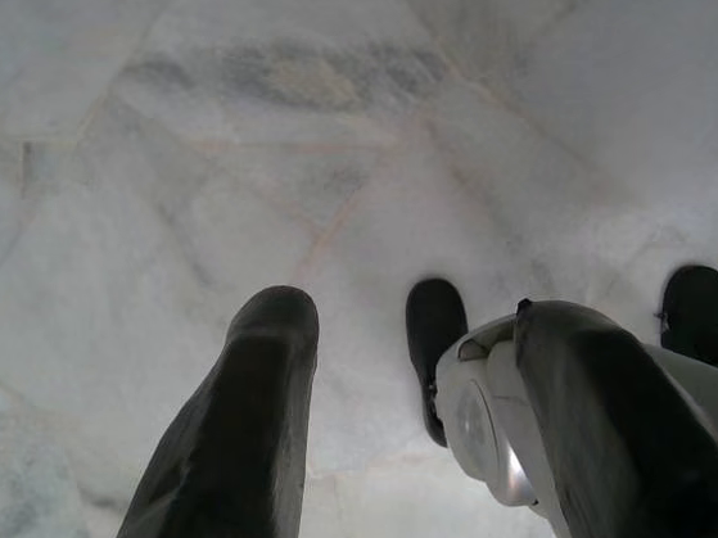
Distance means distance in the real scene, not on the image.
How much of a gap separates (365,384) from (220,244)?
24.7cm

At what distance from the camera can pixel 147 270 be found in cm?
65.4

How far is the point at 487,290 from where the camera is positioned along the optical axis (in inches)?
24.79

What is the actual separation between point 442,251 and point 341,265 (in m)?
0.124

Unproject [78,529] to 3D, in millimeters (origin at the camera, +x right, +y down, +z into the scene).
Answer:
(-357, 333, 677)

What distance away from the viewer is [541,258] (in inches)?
24.58

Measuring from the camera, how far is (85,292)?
661 mm

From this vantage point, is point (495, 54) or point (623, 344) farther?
point (495, 54)

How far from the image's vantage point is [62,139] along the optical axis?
0.651m

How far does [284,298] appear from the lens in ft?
0.303

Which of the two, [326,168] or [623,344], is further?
[326,168]

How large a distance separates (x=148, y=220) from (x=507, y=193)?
44.1 cm

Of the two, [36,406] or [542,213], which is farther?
[36,406]

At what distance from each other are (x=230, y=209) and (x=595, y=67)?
46.9 cm

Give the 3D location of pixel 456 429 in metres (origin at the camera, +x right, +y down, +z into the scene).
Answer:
(0.070, 0.114, 0.374)

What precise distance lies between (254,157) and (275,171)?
0.100 ft

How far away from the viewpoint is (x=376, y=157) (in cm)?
62.7

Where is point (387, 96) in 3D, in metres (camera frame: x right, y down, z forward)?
(0.034, -0.207, 0.622)

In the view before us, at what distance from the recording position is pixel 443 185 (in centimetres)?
62.5

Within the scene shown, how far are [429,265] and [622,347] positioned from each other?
1.832 ft

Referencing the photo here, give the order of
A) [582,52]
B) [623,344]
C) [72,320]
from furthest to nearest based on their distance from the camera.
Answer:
[72,320] → [582,52] → [623,344]

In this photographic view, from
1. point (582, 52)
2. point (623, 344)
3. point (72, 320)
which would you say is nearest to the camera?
point (623, 344)

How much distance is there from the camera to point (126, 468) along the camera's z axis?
66.9cm
